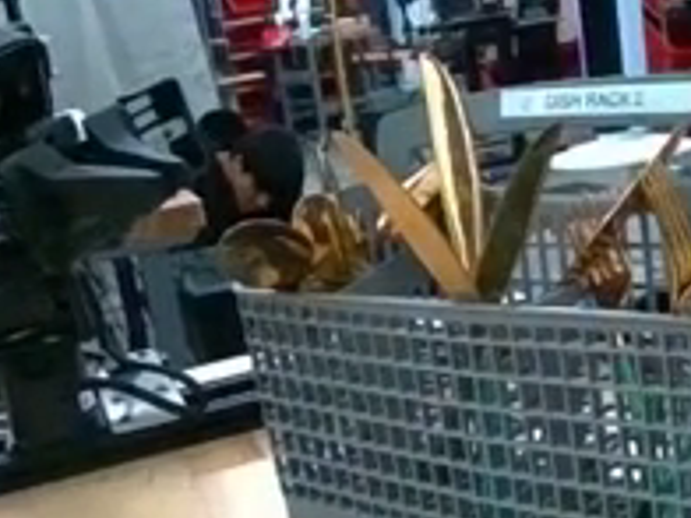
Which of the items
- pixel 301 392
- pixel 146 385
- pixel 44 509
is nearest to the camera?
pixel 301 392

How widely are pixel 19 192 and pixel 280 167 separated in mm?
129

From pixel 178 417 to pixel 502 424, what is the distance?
0.339 m

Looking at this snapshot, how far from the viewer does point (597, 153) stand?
52.8 cm

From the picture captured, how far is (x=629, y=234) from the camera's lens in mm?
490

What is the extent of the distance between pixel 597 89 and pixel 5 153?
0.298 m

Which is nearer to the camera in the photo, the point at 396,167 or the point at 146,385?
the point at 396,167

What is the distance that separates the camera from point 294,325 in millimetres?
546

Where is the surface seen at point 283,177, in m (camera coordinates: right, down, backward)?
(-0.031, -0.040, -0.592)

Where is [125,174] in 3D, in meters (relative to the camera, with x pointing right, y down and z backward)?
(-0.104, -0.039, -0.555)

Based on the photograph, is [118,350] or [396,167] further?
[118,350]

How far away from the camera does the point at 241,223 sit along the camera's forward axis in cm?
57.7

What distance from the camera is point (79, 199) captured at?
56.2 cm

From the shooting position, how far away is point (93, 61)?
3862 millimetres

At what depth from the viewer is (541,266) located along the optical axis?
536 millimetres

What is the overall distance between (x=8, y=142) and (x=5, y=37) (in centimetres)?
5.6

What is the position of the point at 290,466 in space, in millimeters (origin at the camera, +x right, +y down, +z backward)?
(-28, 107, -580)

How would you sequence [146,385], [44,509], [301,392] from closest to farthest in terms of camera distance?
[301,392]
[44,509]
[146,385]

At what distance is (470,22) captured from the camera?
209.28 inches

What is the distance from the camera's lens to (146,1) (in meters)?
3.878

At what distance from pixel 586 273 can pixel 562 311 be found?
79mm

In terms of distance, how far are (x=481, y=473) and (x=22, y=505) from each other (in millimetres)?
338

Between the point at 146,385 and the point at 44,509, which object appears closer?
the point at 44,509
